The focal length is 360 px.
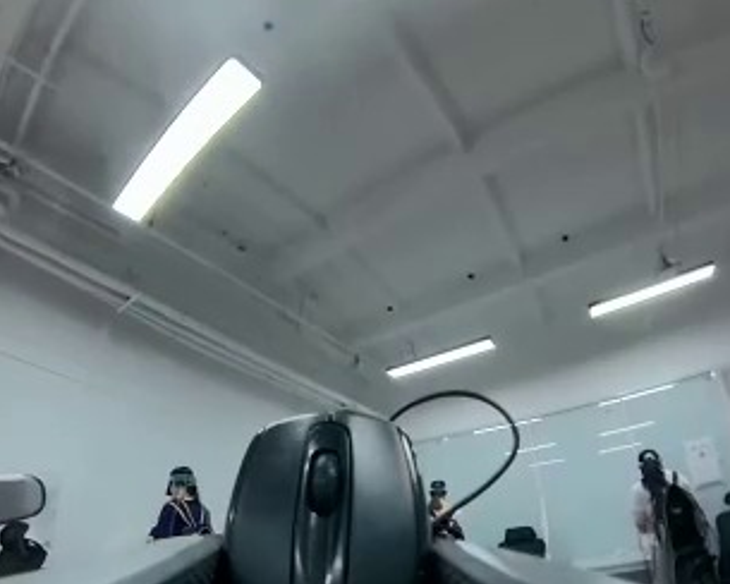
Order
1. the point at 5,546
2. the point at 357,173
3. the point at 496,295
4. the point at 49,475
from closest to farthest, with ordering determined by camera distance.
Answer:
the point at 5,546
the point at 49,475
the point at 357,173
the point at 496,295

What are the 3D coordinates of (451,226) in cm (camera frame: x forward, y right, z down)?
(346.6, 81.4, -63.2)

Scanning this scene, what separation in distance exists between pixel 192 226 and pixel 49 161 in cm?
137.7

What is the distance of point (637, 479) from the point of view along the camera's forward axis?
2.87 meters

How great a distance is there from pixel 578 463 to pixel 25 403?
16.695 feet

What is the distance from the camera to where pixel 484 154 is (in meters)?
2.73

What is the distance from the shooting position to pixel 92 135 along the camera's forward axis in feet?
7.42

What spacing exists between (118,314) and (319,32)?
273.7 cm

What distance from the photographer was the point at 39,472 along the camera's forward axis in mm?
1751

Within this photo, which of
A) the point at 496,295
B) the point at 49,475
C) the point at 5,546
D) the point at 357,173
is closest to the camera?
the point at 5,546

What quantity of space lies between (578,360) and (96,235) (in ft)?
16.73

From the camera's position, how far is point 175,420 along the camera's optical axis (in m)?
2.87

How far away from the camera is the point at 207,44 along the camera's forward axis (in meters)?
2.00

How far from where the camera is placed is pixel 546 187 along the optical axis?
309.4 cm

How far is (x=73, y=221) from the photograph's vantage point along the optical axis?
257.2 centimetres

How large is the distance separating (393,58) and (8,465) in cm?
380.6

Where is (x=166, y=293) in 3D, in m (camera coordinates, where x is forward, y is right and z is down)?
(3.125, -1.857, -0.041)

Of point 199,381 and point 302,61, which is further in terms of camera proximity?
point 199,381

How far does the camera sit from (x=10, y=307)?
6.769ft

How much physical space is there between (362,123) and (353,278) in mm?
1755

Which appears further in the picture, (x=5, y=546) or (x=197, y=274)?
(x=197, y=274)

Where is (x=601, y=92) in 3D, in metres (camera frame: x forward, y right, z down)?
(2.341, 1.711, -1.498)

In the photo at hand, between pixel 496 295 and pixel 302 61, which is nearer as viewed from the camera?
pixel 302 61
